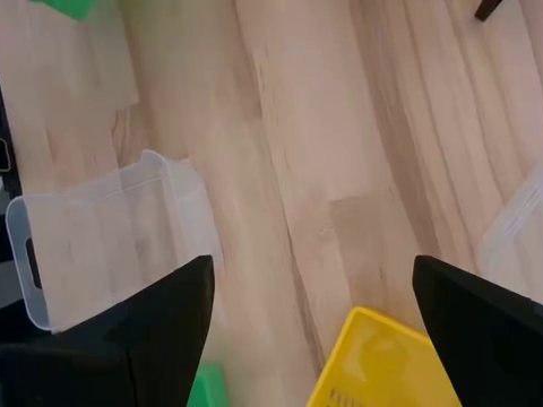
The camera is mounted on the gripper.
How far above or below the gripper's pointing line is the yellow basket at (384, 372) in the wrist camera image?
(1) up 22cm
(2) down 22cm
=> 2
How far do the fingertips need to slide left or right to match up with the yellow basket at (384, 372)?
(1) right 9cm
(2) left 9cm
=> 1
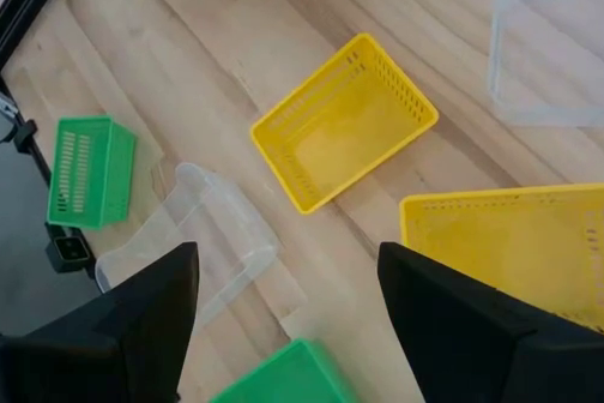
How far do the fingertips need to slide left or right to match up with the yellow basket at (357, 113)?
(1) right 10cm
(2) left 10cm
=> 1
